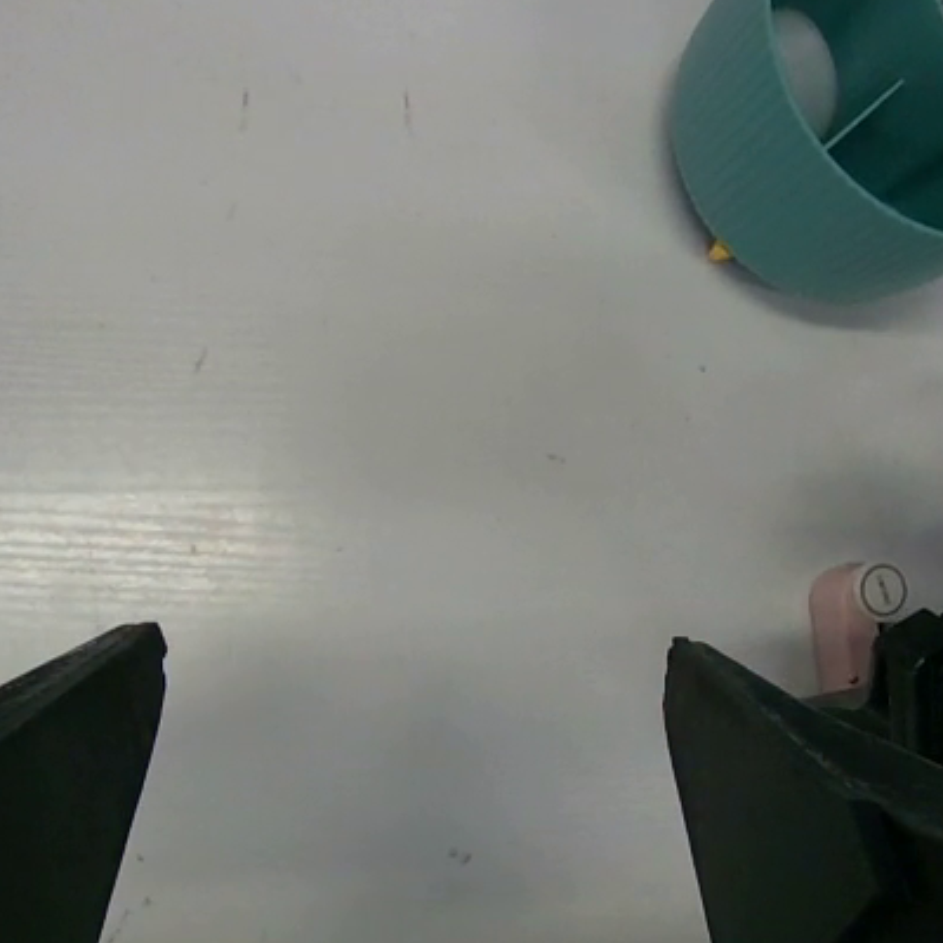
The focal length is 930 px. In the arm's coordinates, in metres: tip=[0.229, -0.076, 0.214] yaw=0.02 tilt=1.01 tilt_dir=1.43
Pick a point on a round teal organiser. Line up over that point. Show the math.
Round teal organiser: pixel (925, 175)
Going straight down, the gripper lands at: (305, 650)
Error right in the picture: about 0.232 m
Error up in the picture: about 0.186 m
Picture right, in the arm's axes = (cos(yaw), sin(yaw)) = (cos(0.02), sin(0.02)) = (1.000, 0.020)
Picture up, in the arm's axes = (-sin(yaw), cos(yaw)) = (-0.020, 1.000)
Move = error right * picture right + error up * picture up = 0.232 * (1.000, 0.020) + 0.186 * (-0.020, 1.000) = (0.228, 0.191) m
New position = tip + move = (0.229, -0.076) + (0.228, 0.191) = (0.457, 0.115) m
Length of the move = sqrt(0.228^2 + 0.191^2) = 0.297 m
Lined up before moving (within 0.02 m)? 0.297 >= 0.02, so no
